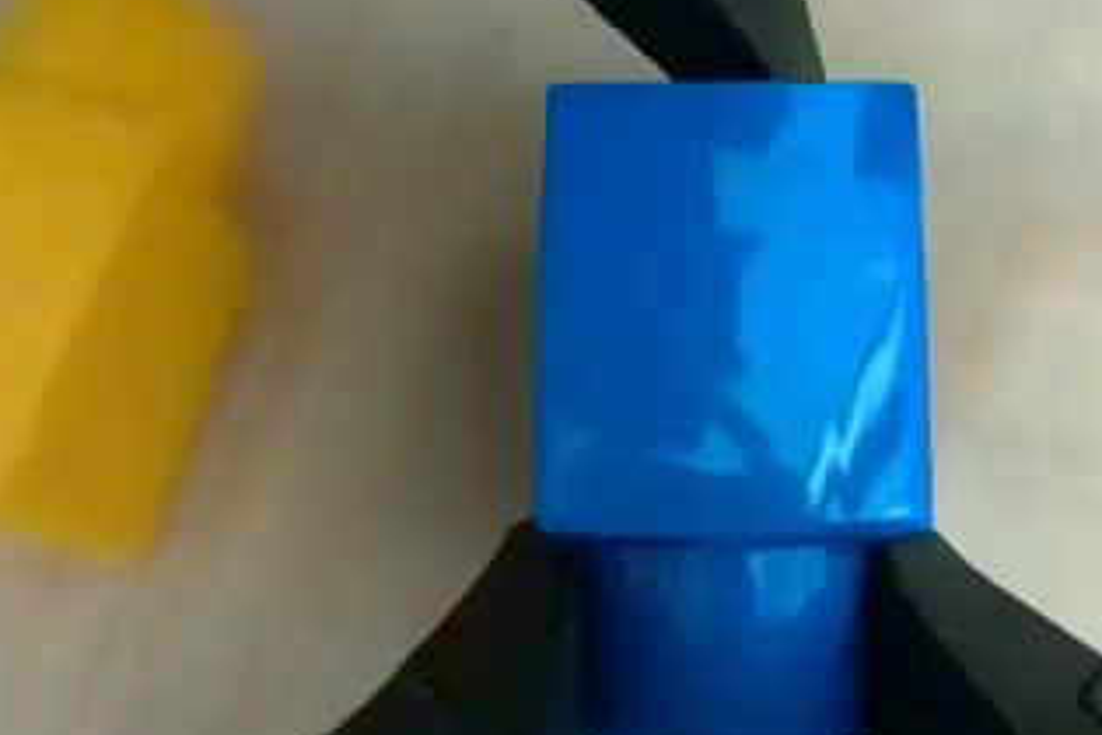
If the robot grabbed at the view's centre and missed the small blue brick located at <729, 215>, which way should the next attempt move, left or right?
Right.
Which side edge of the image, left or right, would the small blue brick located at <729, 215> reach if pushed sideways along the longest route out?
Left.
